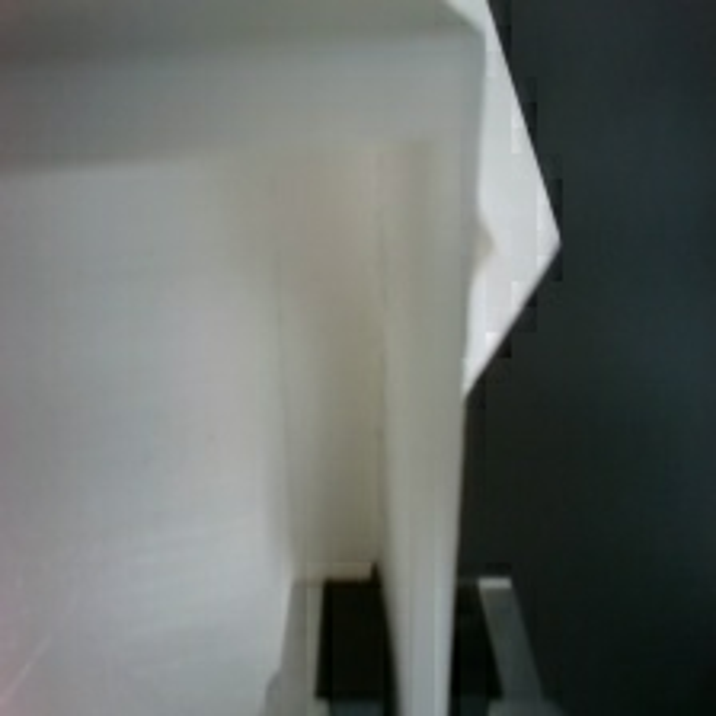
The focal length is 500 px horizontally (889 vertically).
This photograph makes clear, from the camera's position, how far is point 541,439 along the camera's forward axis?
0.253 m

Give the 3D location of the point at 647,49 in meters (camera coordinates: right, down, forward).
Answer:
(0.121, -0.072, 0.215)

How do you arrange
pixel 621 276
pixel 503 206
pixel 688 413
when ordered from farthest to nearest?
pixel 688 413, pixel 621 276, pixel 503 206

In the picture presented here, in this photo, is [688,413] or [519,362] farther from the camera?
[688,413]

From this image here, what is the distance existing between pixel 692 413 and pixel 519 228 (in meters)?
0.147

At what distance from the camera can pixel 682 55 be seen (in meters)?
0.222

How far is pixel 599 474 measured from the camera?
27.4 centimetres

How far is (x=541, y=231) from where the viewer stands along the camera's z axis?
219 millimetres

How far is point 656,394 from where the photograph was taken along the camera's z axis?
0.273 metres

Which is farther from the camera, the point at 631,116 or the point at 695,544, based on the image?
the point at 695,544

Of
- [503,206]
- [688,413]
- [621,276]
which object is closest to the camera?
[503,206]

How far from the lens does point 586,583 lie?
0.292m

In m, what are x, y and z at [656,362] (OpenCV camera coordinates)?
(0.154, 0.003, 0.267)

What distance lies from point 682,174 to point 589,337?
0.060 m

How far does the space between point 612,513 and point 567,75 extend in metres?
0.151

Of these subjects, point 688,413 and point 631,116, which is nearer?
point 631,116

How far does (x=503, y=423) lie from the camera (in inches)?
9.51

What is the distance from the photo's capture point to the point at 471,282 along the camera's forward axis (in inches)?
8.28

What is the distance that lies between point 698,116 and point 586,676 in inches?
7.52

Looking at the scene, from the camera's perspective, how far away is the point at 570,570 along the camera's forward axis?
0.285 metres

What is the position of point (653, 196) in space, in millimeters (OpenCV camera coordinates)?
(136, -41, 237)

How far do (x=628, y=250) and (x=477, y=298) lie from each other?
0.272ft
